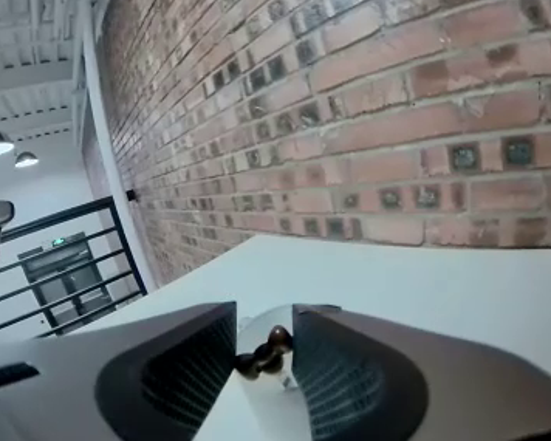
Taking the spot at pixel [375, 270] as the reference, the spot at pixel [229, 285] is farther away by 7.4 cm.
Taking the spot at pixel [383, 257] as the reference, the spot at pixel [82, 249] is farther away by 106.0 cm.
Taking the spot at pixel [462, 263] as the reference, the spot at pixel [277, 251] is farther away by 23.7 cm.
